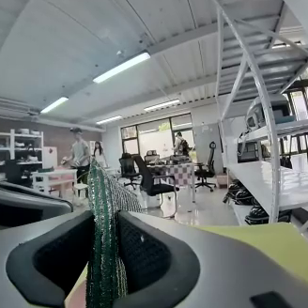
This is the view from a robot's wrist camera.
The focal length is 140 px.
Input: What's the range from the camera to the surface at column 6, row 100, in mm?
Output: about 2225 mm
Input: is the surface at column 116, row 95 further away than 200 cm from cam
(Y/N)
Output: Y
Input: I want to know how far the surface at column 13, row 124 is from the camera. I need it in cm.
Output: about 275.4 cm
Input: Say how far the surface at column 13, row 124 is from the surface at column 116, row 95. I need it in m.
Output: about 3.416 m
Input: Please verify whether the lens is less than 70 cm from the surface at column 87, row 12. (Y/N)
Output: N
